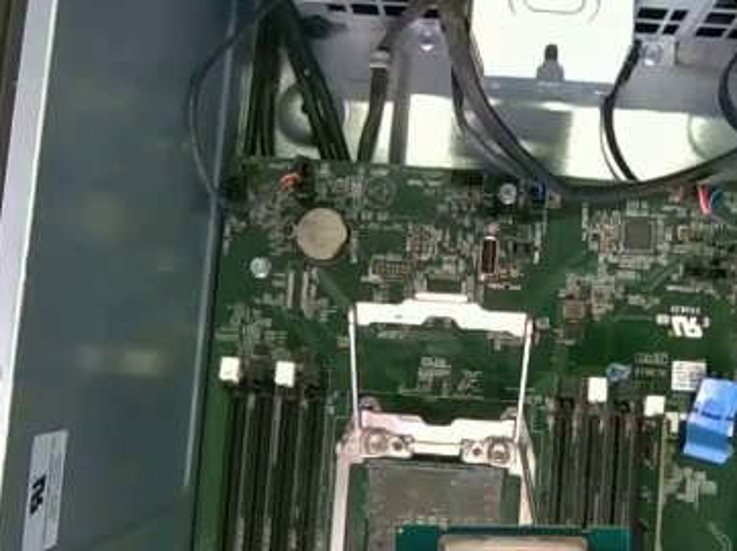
camera range to the cpu cover at pixel (439,313) - 0.311 metres
camera-to-point (372,270) distance - 0.318 metres
camera range gap point (166,311) over point (470,27) - 0.039 metres
